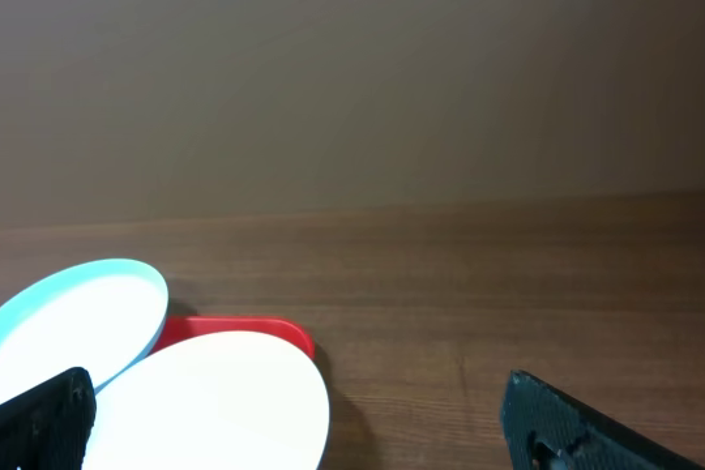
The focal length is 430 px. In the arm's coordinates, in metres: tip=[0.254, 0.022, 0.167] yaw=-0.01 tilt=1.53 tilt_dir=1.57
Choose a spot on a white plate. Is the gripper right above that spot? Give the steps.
White plate: at (210, 400)
Where the gripper would land: below the image
Offset right in the image ~ -0.085 m
Offset up in the image ~ 0.152 m
Image right, in the arm's axes = (cos(yaw), sin(yaw)) = (cos(-0.01), sin(-0.01)) = (1.000, -0.010)
Image up, in the arm's axes = (-sin(yaw), cos(yaw)) = (0.010, 1.000)
Move = offset right * image right + offset up * image up = -0.085 * (1.000, -0.010) + 0.152 * (0.010, 1.000) = (-0.083, 0.153) m
New position = tip + move = (0.254, 0.022) + (-0.083, 0.153) = (0.171, 0.175) m
Distance to move = sqrt((-0.083)**2 + 0.153**2) = 0.174 m
Lined up (within 0.02 m)? 0.174 >= 0.02, so no
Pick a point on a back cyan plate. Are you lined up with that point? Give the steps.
Back cyan plate: at (67, 325)
Where the gripper would land: below the image
Offset right in the image ~ -0.251 m
Offset up in the image ~ 0.260 m
Image right, in the arm's axes = (cos(yaw), sin(yaw)) = (cos(-0.01), sin(-0.01)) = (1.000, -0.010)
Image up, in the arm's axes = (-sin(yaw), cos(yaw)) = (0.010, 1.000)
Move = offset right * image right + offset up * image up = -0.251 * (1.000, -0.010) + 0.260 * (0.010, 1.000) = (-0.248, 0.263) m
New position = tip + move = (0.254, 0.022) + (-0.248, 0.263) = (0.006, 0.285) m
Distance to move = sqrt((-0.248)**2 + 0.263**2) = 0.361 m
Lined up (within 0.02 m)? 0.361 >= 0.02, so no
